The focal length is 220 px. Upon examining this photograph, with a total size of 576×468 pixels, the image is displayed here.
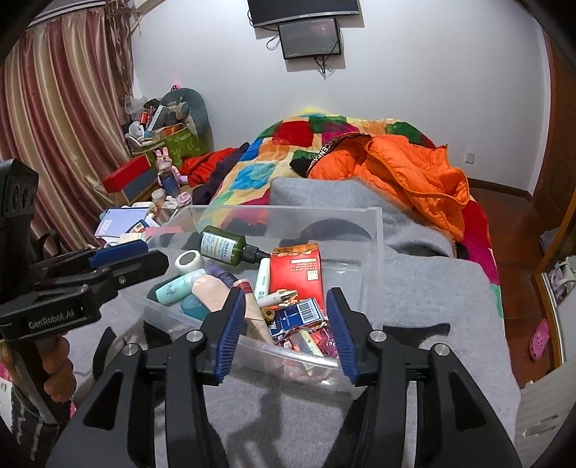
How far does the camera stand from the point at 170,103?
1.468m

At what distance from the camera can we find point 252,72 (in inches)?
52.33

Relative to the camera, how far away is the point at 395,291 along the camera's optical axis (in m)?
0.210

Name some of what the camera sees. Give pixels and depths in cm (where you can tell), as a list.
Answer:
- green bottle (225, 248): 26.1 cm
- blue packet (299, 313): 19.6 cm
- orange jacket (414, 169): 37.3 cm
- red box (297, 270): 23.1 cm
- clear plastic bin (374, 230)
- curtain (61, 119)

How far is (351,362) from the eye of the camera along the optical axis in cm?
6.9

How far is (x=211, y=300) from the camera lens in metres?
0.183

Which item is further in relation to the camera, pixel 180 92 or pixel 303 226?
pixel 180 92

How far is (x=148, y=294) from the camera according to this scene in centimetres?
26.1

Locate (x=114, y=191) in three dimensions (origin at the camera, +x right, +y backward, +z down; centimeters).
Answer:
(-93.3, -94.8, -26.0)

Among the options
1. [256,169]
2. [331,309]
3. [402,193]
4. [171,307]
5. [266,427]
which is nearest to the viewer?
[331,309]

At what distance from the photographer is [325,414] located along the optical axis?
0.427ft

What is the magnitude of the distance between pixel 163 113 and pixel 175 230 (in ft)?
5.868

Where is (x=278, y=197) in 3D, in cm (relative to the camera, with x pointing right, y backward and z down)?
(-1.0, -40.4, -7.7)

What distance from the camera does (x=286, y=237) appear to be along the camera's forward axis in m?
0.267

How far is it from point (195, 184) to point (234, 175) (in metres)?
0.545

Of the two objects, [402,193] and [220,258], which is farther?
[402,193]

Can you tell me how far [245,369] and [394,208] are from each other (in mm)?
363

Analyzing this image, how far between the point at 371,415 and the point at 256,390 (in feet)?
0.476
